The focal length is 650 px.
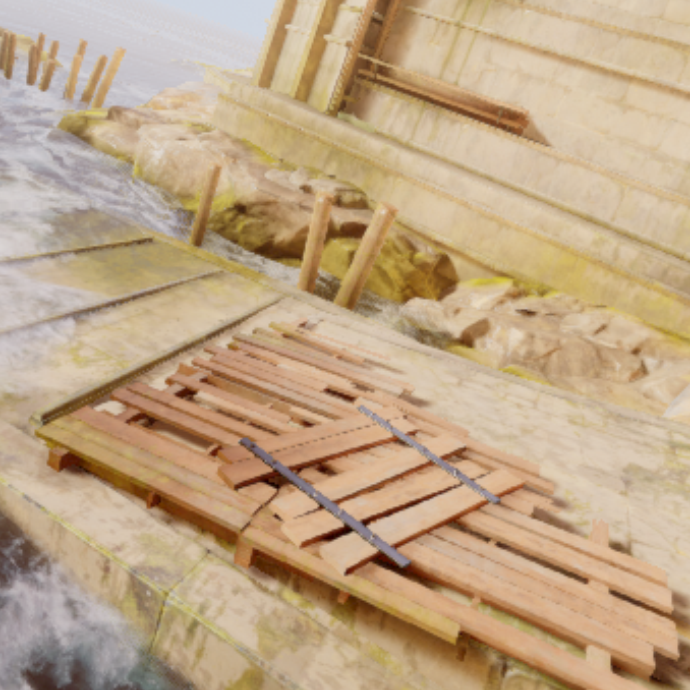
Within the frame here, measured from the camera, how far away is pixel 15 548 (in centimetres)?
557

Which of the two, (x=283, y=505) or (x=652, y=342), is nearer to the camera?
(x=283, y=505)

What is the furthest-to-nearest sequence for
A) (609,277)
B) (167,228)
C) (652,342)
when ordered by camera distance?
(167,228) > (609,277) > (652,342)

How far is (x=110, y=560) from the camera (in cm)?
514

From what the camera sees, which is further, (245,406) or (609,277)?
(609,277)

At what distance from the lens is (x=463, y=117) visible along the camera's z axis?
15.7m

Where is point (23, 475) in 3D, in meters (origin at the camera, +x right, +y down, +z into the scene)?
(-2.74, 1.05, 5.60)

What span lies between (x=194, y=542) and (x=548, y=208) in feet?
37.3

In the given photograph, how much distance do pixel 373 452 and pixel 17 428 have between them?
3.43 meters

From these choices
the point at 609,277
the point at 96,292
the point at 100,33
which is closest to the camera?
the point at 96,292

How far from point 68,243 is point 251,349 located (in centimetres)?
427

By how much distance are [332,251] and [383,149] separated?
9.60 ft

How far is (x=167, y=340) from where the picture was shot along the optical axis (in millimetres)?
8609

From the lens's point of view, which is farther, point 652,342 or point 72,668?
point 652,342

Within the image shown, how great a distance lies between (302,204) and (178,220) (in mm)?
3015

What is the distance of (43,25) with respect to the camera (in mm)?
49441

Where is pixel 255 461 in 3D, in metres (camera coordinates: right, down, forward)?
(-0.84, 0.99, 6.12)

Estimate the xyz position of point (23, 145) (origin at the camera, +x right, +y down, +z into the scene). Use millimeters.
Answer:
(-9409, -5843, 17694)

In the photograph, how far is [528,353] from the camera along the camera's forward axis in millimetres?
12099

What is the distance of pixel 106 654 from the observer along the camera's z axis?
5.38 meters

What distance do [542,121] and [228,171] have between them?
7541 mm

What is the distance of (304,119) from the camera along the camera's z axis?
629 inches

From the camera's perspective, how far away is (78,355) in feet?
25.1
